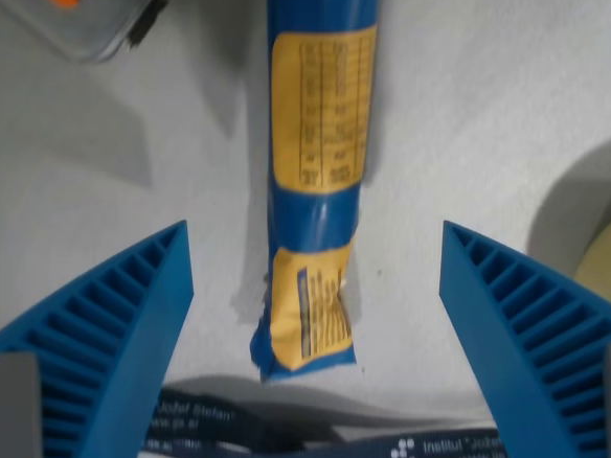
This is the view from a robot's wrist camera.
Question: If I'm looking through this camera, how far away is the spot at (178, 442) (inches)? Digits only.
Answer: 10.5

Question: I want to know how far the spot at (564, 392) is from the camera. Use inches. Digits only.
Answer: 4.0

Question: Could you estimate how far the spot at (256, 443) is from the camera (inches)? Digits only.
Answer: 10.4

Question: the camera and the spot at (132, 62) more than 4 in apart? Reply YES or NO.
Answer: YES

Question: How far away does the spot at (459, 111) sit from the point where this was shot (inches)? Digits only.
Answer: 9.0

